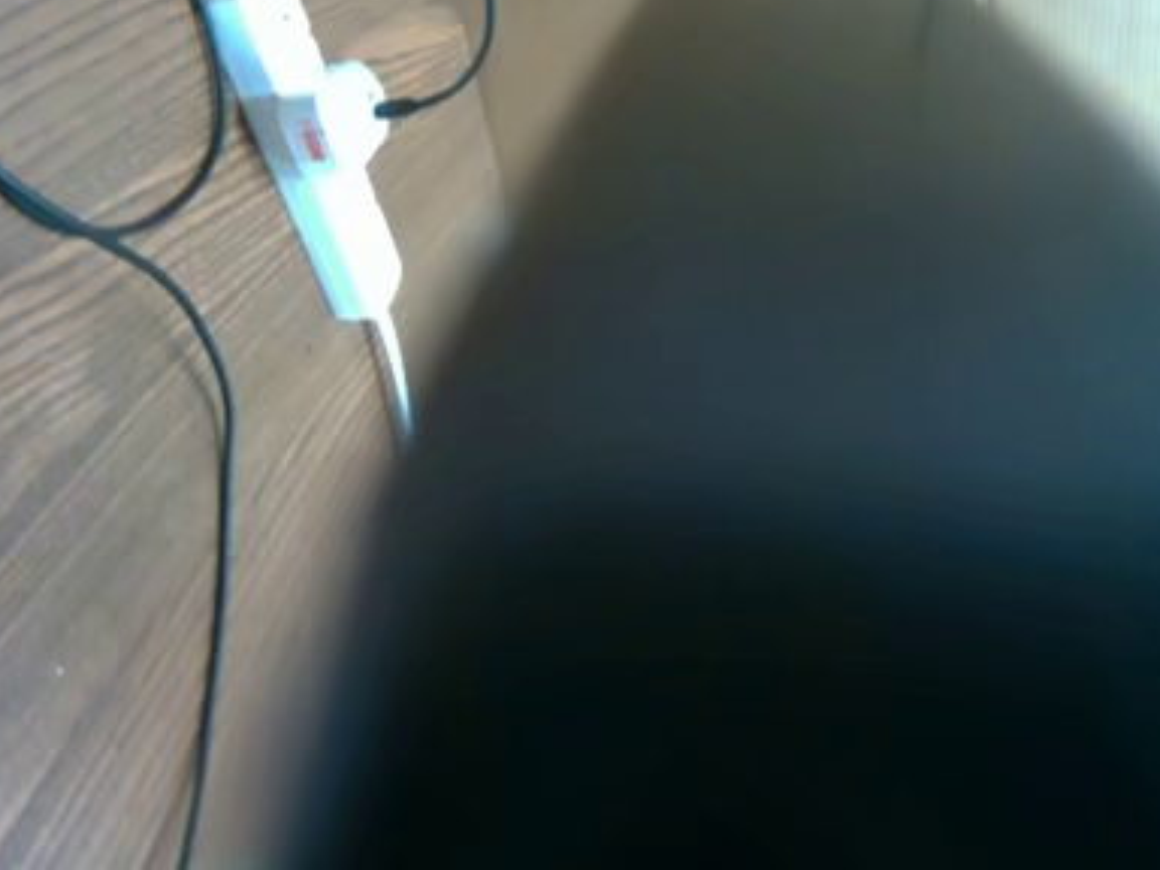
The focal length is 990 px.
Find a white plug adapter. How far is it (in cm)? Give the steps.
Pixel: (312, 101)
Endpoints: (269, 162), (373, 115)
Apparent span = √((373 − 269)² + (162 − 115)²) = 114 px
Actual span ≈ 6.2 cm
Distance = focal length × actual span ÷ apparent span = 990 × 6.2 ÷ 114 = 53.8 cm
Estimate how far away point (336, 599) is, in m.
0.574
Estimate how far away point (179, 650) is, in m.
0.440
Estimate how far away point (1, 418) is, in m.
0.357
